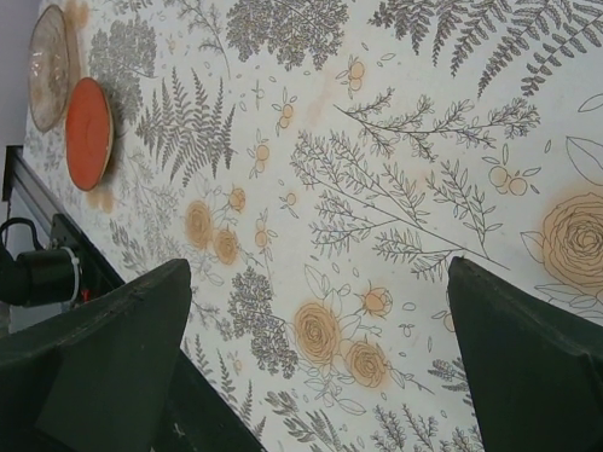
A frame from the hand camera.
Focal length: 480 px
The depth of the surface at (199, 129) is 38.8 centimeters.
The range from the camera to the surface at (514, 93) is 20.9 centimeters.
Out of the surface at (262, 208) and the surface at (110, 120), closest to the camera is the surface at (262, 208).
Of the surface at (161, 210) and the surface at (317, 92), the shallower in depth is the surface at (317, 92).
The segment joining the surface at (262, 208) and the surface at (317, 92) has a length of 9.1 centimeters.
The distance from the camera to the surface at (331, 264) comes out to 29.4 centimeters.
